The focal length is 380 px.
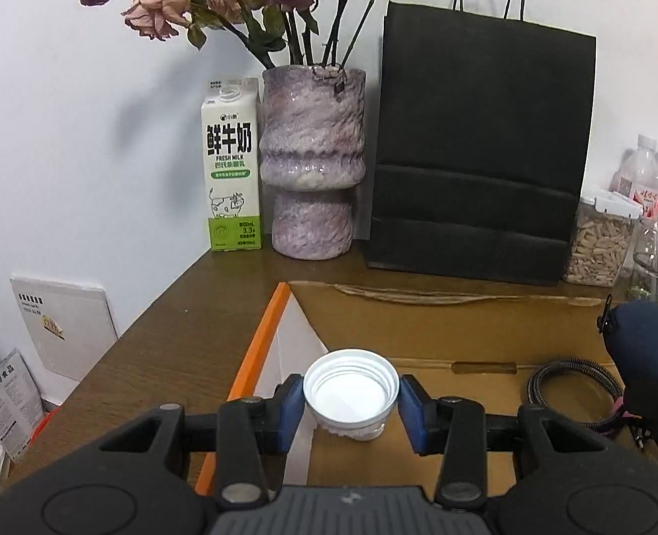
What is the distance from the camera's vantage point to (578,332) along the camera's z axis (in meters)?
0.263

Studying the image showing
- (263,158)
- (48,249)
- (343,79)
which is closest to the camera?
(343,79)

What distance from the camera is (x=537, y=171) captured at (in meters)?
0.382

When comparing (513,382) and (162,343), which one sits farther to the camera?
(162,343)

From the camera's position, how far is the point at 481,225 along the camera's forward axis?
42.4 cm

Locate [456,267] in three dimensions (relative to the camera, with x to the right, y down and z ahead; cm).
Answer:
(15.8, -0.1, 44.7)

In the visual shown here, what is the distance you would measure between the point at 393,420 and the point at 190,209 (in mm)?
510

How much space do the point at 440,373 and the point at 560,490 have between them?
243mm

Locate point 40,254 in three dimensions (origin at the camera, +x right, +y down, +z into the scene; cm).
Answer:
(-72.0, -4.5, 73.3)

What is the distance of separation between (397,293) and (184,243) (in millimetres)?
490

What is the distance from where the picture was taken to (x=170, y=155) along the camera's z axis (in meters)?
0.577

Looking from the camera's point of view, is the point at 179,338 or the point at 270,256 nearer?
the point at 179,338

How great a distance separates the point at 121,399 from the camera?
25.1 centimetres

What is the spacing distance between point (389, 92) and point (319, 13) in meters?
0.187

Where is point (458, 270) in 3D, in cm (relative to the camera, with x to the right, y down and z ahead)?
(16.0, 0.2, 44.7)

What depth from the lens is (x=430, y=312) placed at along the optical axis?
10.73 inches

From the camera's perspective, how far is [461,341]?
280 mm

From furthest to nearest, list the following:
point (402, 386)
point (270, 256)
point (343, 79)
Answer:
point (270, 256)
point (343, 79)
point (402, 386)

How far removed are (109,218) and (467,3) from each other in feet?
2.375

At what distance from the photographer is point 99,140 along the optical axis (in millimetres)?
586

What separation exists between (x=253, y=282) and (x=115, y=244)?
42.8 centimetres

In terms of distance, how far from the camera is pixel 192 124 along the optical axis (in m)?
0.550

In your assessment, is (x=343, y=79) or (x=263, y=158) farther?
(x=263, y=158)
